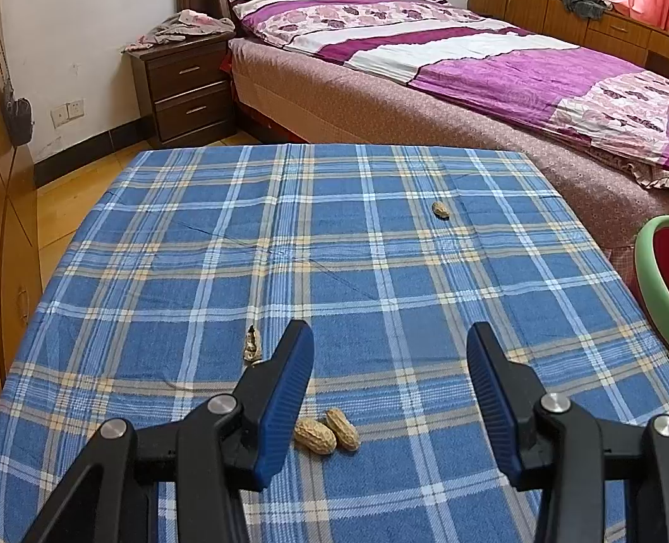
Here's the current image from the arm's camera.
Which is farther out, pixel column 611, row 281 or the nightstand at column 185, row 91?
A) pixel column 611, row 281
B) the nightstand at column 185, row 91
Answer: B)
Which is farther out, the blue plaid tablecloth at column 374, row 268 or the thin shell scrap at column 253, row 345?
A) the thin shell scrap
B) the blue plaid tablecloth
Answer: B)
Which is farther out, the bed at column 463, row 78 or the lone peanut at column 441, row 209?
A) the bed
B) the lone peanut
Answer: A)
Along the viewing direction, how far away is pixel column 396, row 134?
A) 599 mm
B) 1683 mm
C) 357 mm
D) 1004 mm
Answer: D)
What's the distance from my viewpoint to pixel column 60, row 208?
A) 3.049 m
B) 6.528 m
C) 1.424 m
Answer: C)
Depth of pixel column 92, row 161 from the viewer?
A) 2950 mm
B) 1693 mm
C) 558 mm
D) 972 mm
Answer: B)
